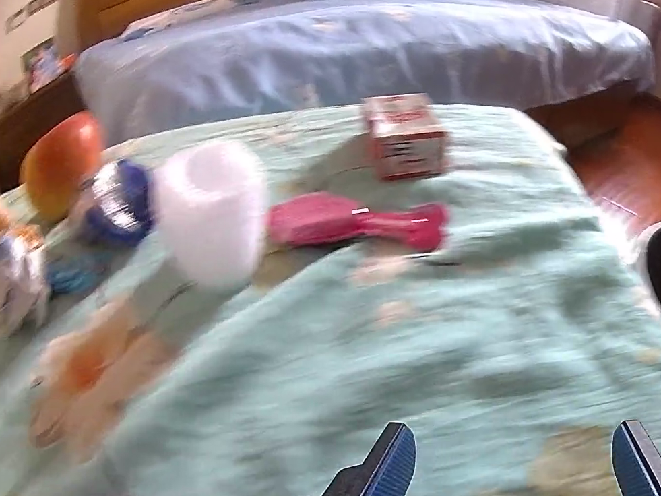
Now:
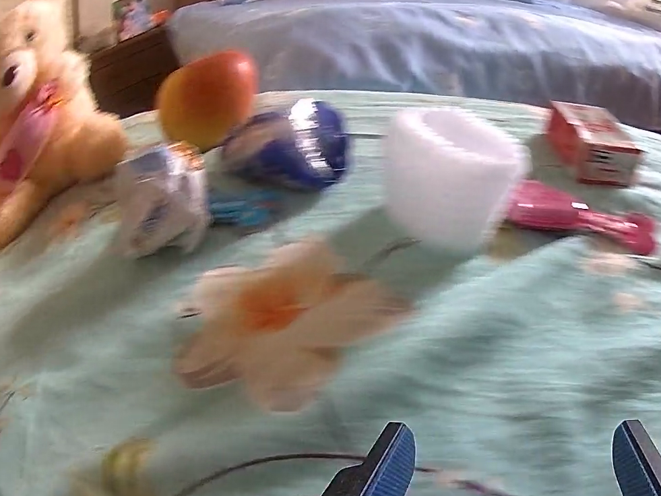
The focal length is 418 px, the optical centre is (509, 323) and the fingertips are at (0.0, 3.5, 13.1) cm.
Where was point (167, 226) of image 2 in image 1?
[16, 308]
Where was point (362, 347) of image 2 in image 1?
[137, 398]
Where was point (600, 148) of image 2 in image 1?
[395, 140]
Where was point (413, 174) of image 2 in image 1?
[166, 223]
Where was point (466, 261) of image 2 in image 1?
[234, 295]
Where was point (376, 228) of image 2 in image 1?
[167, 276]
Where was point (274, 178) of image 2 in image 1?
[102, 239]
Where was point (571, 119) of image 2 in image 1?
[375, 114]
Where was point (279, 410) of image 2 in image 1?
[82, 462]
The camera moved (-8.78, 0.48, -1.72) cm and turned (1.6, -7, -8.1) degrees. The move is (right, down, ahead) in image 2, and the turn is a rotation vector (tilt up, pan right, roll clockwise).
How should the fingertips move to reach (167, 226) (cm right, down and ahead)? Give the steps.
Match in image 1: (16, 308)
Lens distortion: too large to triangulate
Estimated depth ≈ 15.6 cm
Right of the camera ≈ -17.6 cm
Down from the camera ≈ -5.0 cm
From the fingertips = (right, down, depth) - fingertips = (-17.6, -5.0, 15.6) - (0.0, 3.5, 13.1) = (-17.6, -8.5, 2.5) cm
Between the fingers? no
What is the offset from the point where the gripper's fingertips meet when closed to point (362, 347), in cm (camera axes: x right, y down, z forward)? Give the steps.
Match in image 1: (137, 398)
Lens distortion: too large to triangulate
Estimated depth ≈ 15.8 cm
Right of the camera ≈ -5.8 cm
Down from the camera ≈ 0.9 cm
From the fingertips = (right, down, depth) - fingertips = (-5.8, 0.9, 15.8) - (0.0, 3.5, 13.1) = (-5.8, -2.6, 2.7) cm
Between the fingers? no
